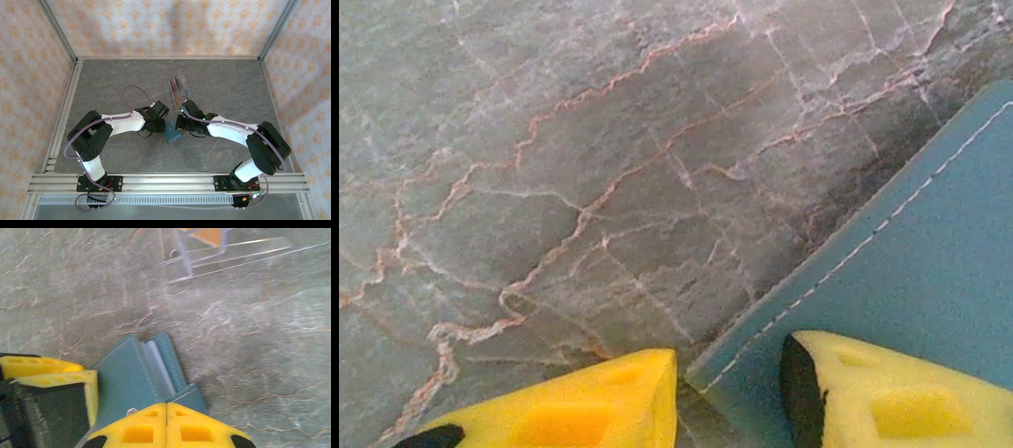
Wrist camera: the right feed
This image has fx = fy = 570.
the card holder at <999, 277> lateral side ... Right
